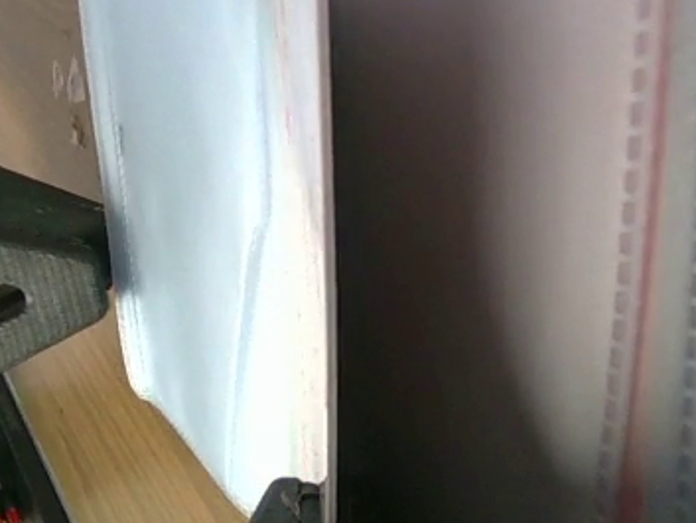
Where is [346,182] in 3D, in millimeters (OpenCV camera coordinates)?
(0, -9, 86)

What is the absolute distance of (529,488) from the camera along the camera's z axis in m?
0.072

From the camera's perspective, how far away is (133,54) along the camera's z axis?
0.413 ft

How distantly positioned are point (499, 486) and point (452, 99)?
0.037 meters

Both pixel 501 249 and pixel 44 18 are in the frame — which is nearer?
pixel 501 249

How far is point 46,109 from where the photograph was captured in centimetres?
22.8

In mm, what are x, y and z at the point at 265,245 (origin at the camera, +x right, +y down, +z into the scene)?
(-11, -2, 102)

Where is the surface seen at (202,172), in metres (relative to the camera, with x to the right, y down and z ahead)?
(-0.022, -0.013, 0.115)

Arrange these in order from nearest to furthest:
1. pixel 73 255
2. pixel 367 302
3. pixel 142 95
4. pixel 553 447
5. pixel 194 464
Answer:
pixel 553 447 < pixel 367 302 < pixel 142 95 < pixel 73 255 < pixel 194 464

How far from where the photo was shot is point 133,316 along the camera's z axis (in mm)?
158

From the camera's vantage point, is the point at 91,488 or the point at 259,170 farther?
the point at 91,488

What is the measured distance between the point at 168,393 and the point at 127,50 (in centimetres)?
6.6

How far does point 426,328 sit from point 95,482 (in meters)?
0.231

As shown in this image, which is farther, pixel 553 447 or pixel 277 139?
pixel 277 139

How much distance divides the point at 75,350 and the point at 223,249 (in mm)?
164

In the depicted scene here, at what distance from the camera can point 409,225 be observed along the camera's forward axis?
7.9cm

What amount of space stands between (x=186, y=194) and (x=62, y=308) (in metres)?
0.050

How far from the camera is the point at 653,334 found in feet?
0.187

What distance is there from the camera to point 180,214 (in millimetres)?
126

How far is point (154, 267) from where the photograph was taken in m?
0.142

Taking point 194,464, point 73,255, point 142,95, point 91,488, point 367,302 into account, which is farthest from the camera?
point 91,488

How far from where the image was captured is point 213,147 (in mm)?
109
